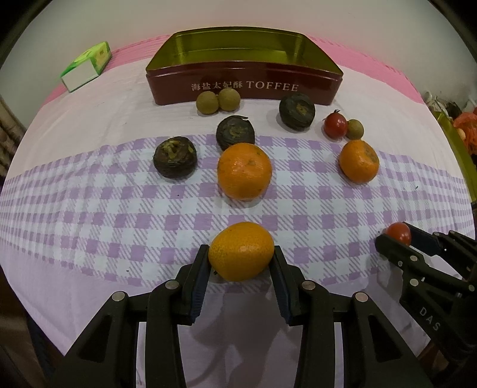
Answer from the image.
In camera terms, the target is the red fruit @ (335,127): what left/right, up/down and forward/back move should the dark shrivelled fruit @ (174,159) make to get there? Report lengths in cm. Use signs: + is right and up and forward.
(15.0, 4.5, 2.7)
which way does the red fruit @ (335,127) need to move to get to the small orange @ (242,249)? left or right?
left
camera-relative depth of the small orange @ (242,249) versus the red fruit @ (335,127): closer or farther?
closer
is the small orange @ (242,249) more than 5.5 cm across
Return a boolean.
False
